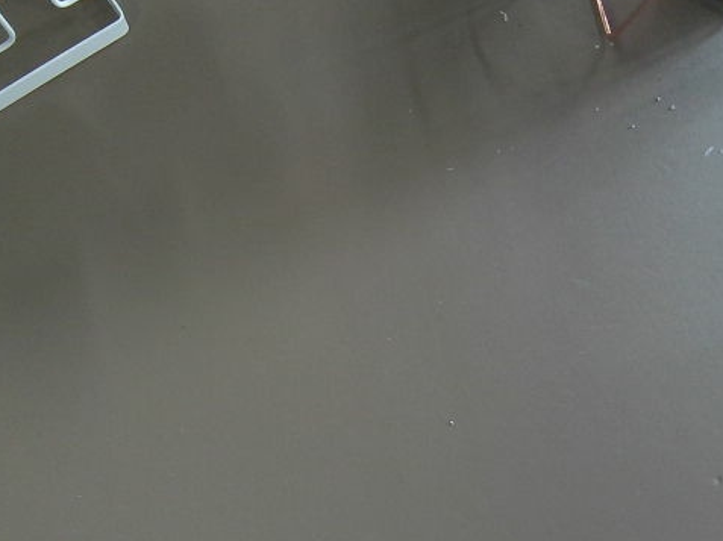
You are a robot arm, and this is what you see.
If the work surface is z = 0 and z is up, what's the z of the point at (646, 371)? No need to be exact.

0.00 m

